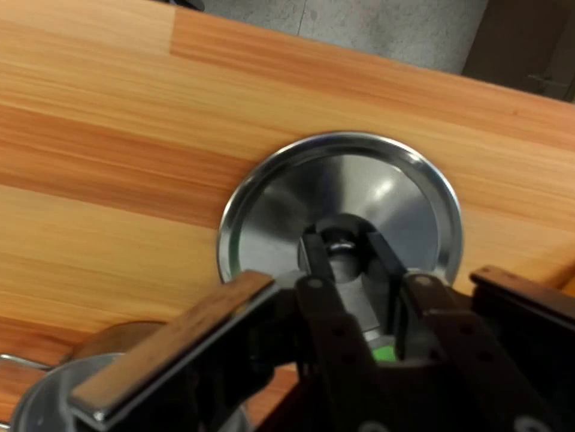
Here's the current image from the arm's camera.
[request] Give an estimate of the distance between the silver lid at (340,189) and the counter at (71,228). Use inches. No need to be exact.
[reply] 4 in
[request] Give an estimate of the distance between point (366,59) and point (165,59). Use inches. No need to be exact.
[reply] 3 in
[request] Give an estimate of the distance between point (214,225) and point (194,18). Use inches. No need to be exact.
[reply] 3 in
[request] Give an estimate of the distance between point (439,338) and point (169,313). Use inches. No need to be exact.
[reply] 5 in
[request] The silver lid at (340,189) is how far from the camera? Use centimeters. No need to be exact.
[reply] Somewhere near 17 cm.
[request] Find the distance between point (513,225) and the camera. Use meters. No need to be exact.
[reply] Point (513,225) sits about 0.18 m away.
